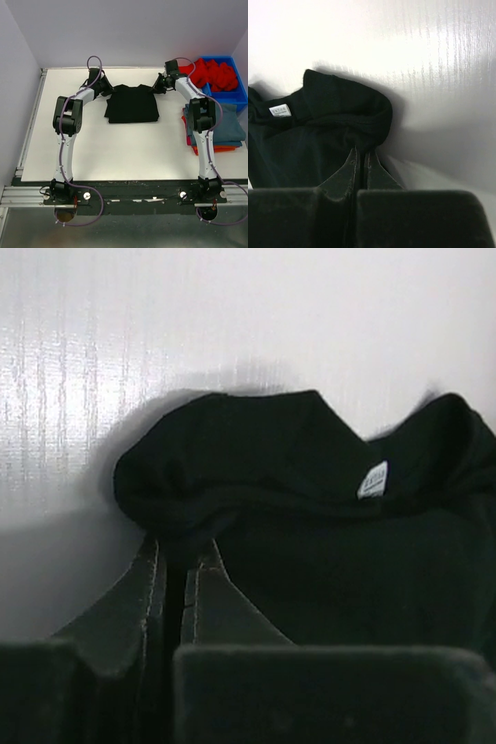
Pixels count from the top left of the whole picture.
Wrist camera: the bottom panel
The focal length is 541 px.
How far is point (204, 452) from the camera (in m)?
0.146
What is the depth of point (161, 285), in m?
0.134
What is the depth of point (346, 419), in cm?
19.5
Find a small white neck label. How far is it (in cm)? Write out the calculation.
Location: (373, 478)
Endpoints: (367, 498), (385, 462)
Apparent size = sqrt((385 - 367)^2 + (498 - 462)^2) = 40 px
Real size ≈ 1.5 cm
Depth = focal length * real size / apparent size = 541 * 1.5 / 40 = 20.3 cm
